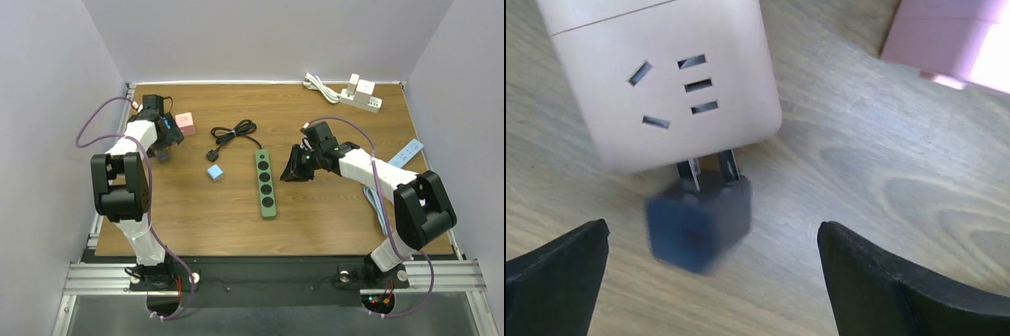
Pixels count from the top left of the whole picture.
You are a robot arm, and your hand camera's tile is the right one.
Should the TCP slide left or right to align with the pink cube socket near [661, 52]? left
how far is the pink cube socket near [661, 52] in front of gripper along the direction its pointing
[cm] ~1.4cm
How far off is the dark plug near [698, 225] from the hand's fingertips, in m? ~0.015m
